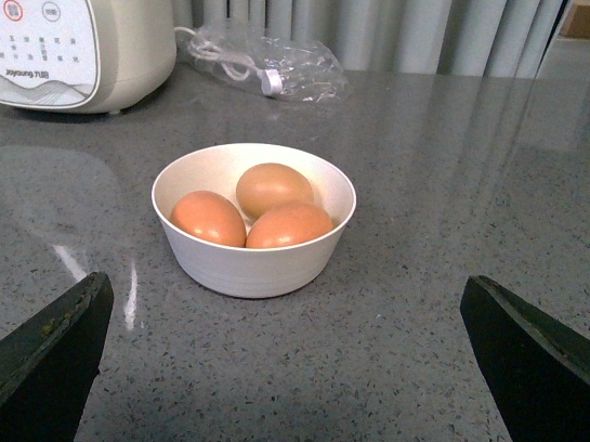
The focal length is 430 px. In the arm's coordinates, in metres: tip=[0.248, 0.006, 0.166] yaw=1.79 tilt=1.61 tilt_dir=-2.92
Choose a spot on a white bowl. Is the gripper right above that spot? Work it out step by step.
White bowl: at (235, 271)
Where the gripper would land: below the image
Offset right in the image ≈ -0.015 m
Offset up in the image ≈ 0.094 m
Image right, in the arm's axes = (cos(yaw), sin(yaw)) = (cos(1.79), sin(1.79)) = (-0.217, 0.976)
Image up, in the arm's axes = (-sin(yaw), cos(yaw)) = (-0.976, -0.217)
Move = offset right * image right + offset up * image up = -0.015 * (-0.217, 0.976) + 0.094 * (-0.976, -0.217) = (-0.088, -0.035) m
Goal = tip + move = (0.248, 0.006) + (-0.088, -0.035) = (0.160, -0.029) m
Distance to move = sqrt((-0.088)^2 + (-0.035)^2) = 0.095 m
Lined up (within 0.02 m)? 0.095 >= 0.02, so no
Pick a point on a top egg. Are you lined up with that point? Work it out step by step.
Top egg: at (269, 184)
Where the gripper would land: below the image
Offset right in the image ≈ 0.006 m
Offset up in the image ≈ 0.163 m
Image right, in the arm's axes = (cos(yaw), sin(yaw)) = (cos(1.79), sin(1.79)) = (-0.217, 0.976)
Image up, in the arm's axes = (-sin(yaw), cos(yaw)) = (-0.976, -0.217)
Move = offset right * image right + offset up * image up = 0.006 * (-0.217, 0.976) + 0.163 * (-0.976, -0.217) = (-0.160, -0.030) m
Goal = tip + move = (0.248, 0.006) + (-0.160, -0.030) = (0.088, -0.024) m
Distance to move = sqrt((-0.160)^2 + (-0.030)^2) = 0.163 m
Lined up (within 0.02 m)? 0.163 >= 0.02, so no
